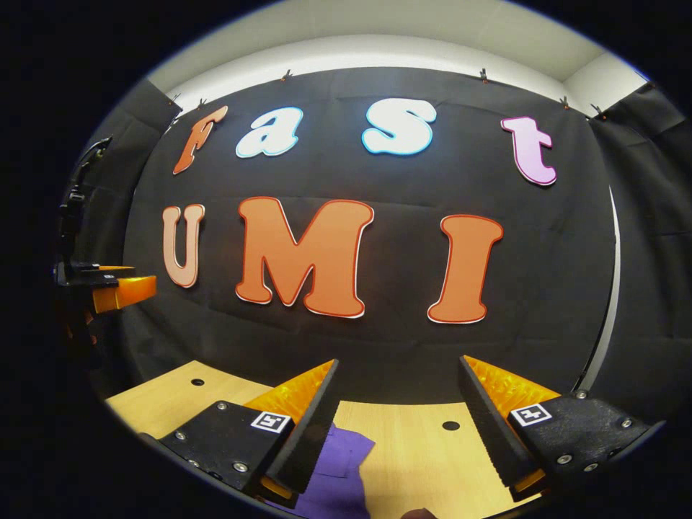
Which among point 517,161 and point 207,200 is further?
point 207,200

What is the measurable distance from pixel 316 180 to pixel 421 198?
0.248 meters

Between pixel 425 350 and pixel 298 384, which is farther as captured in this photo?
pixel 425 350

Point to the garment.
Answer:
[335,476]

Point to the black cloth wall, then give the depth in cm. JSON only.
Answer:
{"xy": [396, 339], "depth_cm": 52.8}

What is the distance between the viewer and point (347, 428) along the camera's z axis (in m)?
0.475

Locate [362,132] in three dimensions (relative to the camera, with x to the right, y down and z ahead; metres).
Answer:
(0.025, -0.352, 0.489)

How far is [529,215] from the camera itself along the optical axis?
42.9cm

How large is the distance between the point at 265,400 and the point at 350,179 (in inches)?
19.68

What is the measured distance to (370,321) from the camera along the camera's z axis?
52.8 centimetres

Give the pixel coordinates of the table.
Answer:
[418, 446]

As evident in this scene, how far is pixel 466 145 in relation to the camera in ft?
1.444

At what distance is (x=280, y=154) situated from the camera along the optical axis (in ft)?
1.741

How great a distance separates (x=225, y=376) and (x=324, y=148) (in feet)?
2.934

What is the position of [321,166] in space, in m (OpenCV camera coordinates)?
(-0.066, -0.248, 0.510)

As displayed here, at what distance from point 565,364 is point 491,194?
0.687m

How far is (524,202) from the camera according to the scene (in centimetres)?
42.8

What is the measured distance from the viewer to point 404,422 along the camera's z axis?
0.497m

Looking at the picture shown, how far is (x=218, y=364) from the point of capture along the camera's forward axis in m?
0.673

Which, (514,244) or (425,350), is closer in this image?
(514,244)
